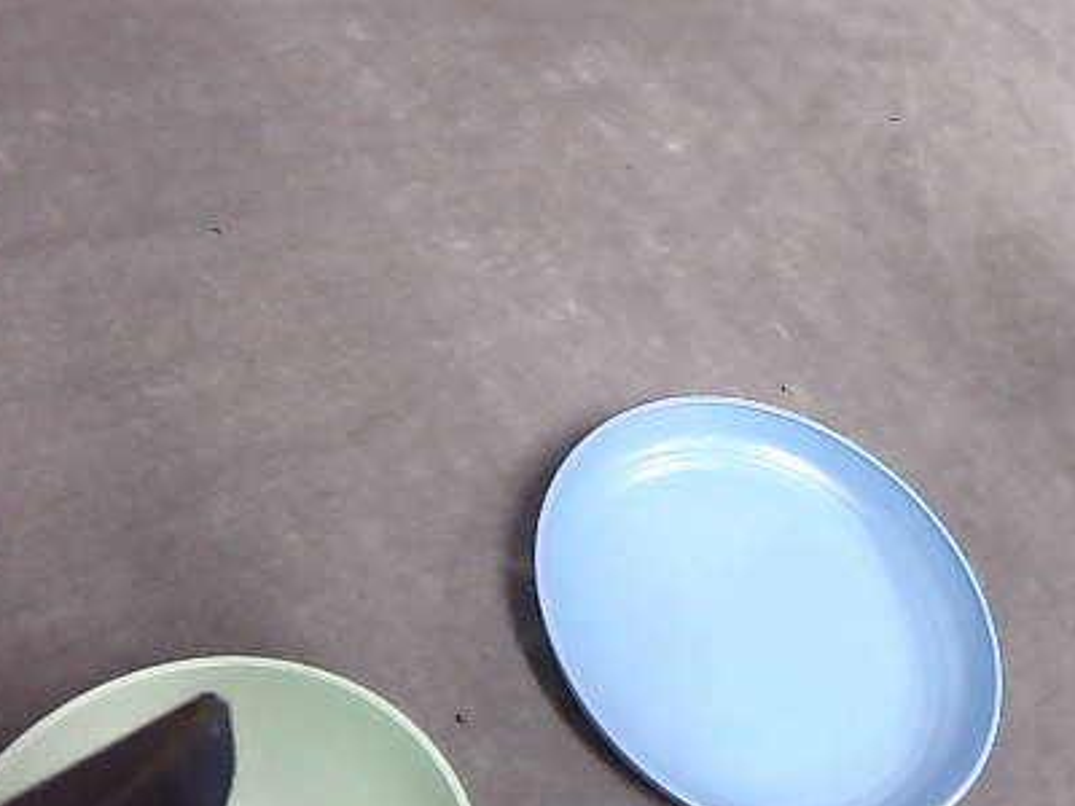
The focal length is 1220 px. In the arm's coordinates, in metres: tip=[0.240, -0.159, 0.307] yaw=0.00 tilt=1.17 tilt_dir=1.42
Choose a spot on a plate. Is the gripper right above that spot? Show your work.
Plate: at (767, 619)
Where the gripper would land: below the picture
Gap right in the picture: about 0.126 m
Gap up in the picture: about 0.232 m
Picture right, in the arm's axes = (cos(yaw), sin(yaw)) = (cos(0.00), sin(0.00)) = (1.000, 0.000)
Picture up, in the arm's axes = (-sin(yaw), cos(yaw)) = (0.000, 1.000)
Move = gap right * picture right + gap up * picture up = 0.126 * (1.000, 0.000) + 0.232 * (0.000, 1.000) = (0.126, 0.232) m
Target = tip + move = (0.240, -0.159) + (0.126, 0.232) = (0.366, 0.073) m
Length of the move = sqrt(0.126^2 + 0.232^2) = 0.264 m
Lined up (within 0.02 m)? 0.264 >= 0.02, so no
